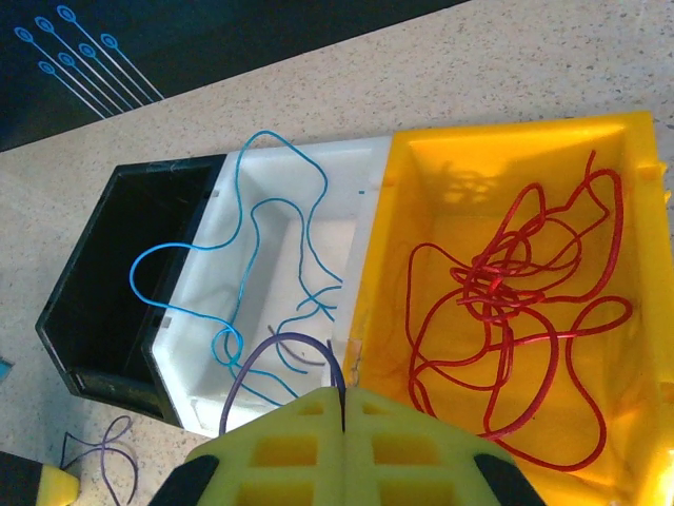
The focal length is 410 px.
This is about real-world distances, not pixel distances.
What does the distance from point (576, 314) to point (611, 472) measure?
7.8cm

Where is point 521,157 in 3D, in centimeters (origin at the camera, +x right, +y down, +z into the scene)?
(9.5, -5.2, 21.3)

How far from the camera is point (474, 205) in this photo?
0.258m

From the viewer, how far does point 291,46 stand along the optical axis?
437mm

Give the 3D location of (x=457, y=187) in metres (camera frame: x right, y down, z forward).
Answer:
(0.071, -0.042, 0.246)

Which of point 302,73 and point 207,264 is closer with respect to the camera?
point 207,264

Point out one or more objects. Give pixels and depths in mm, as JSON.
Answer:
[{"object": "bins", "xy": [506, 132], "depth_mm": 204}]

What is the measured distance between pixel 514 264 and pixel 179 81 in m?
0.445

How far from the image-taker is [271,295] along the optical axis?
1.029 feet

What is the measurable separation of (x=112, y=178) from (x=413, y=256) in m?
0.255

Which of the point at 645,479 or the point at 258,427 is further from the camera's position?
the point at 645,479

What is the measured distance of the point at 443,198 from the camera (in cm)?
25.9

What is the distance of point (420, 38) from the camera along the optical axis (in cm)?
38.0

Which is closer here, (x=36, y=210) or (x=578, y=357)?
(x=578, y=357)

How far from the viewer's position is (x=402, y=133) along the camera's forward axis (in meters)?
0.229

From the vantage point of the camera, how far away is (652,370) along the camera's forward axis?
0.141 m

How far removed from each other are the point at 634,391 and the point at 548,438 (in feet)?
0.207

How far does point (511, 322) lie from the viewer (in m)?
0.237
